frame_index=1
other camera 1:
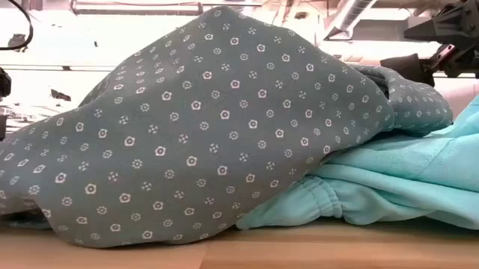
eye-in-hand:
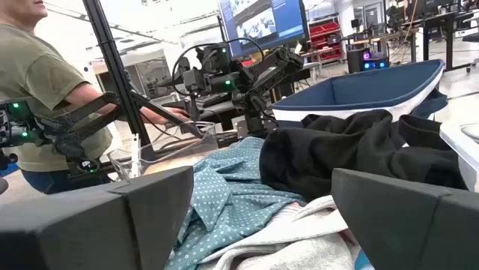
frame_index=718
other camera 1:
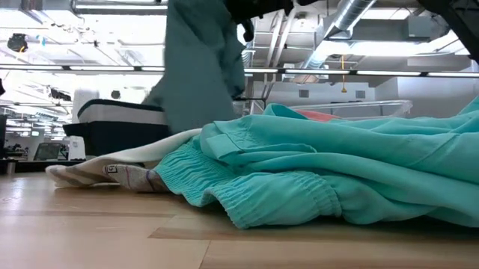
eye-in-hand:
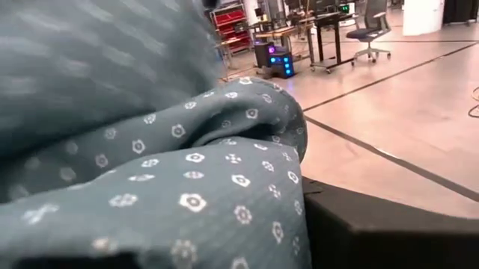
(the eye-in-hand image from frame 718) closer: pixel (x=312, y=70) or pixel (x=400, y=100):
pixel (x=400, y=100)
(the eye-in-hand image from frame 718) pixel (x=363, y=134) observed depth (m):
2.478
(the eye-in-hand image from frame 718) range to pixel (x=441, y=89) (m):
2.920
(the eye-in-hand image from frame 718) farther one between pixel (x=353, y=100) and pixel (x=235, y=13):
pixel (x=235, y=13)
